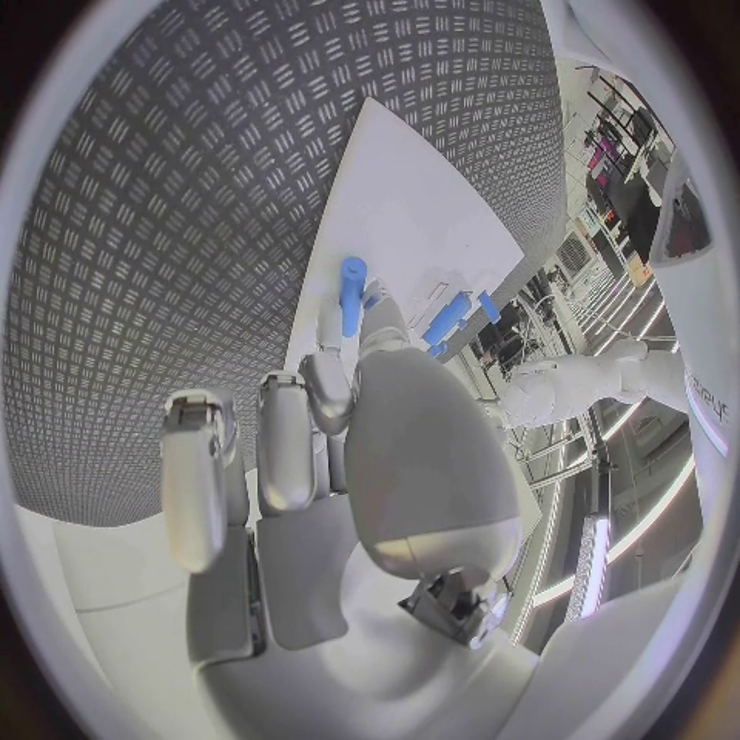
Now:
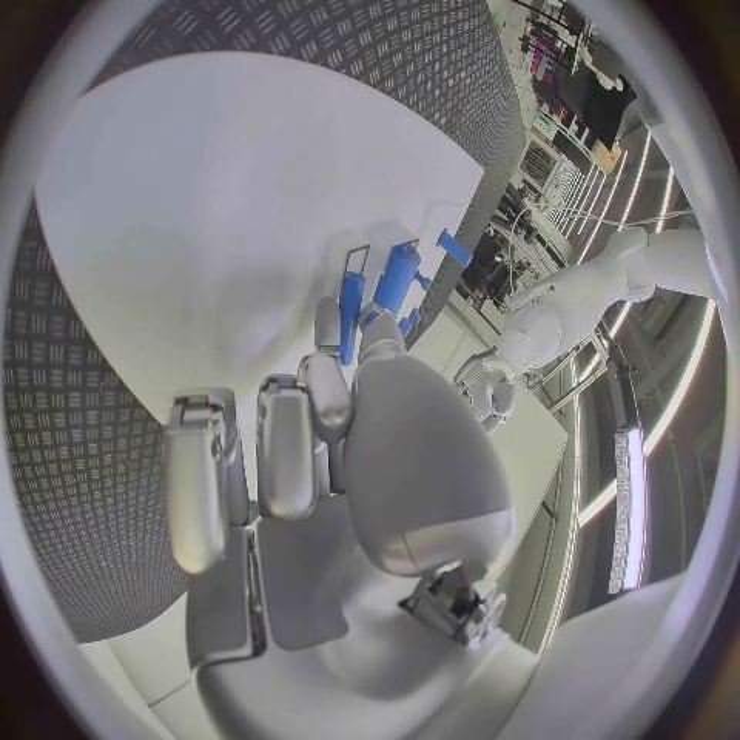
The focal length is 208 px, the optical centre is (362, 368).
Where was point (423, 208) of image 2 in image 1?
[478, 271]
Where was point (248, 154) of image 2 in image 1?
[427, 208]
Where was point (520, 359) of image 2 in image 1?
[517, 413]
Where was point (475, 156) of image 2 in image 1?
[521, 243]
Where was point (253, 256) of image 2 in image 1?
[399, 259]
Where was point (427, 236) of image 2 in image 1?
[476, 291]
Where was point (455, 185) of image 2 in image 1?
[502, 261]
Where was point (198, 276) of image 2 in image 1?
[375, 252]
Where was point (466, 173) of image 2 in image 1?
[511, 255]
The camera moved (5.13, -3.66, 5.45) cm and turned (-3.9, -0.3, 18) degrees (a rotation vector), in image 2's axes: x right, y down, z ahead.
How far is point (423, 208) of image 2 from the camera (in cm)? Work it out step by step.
Match in image 1: (478, 271)
Lens distortion: too large to triangulate
Depth by eye ≈ 15.9 cm
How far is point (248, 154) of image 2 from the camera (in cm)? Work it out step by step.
Match in image 1: (427, 208)
Lens distortion: too large to triangulate
Depth by eye ≈ 5.0 cm
